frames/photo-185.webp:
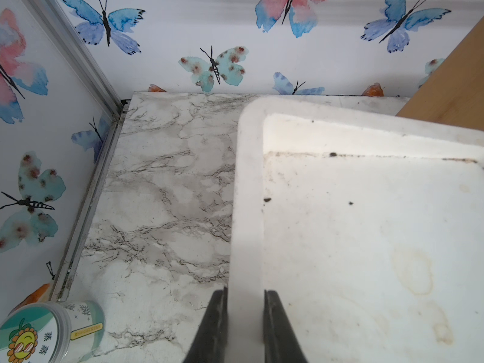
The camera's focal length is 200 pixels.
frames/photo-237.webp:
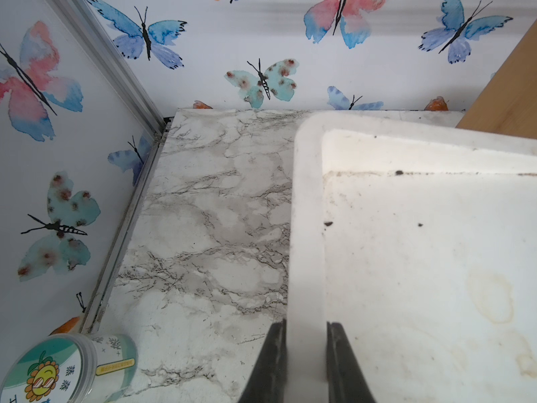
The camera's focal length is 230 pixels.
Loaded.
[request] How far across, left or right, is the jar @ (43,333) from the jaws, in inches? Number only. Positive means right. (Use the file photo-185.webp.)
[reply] -8.9
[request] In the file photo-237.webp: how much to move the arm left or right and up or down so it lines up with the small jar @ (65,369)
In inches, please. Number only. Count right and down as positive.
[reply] -9.7, 6.3
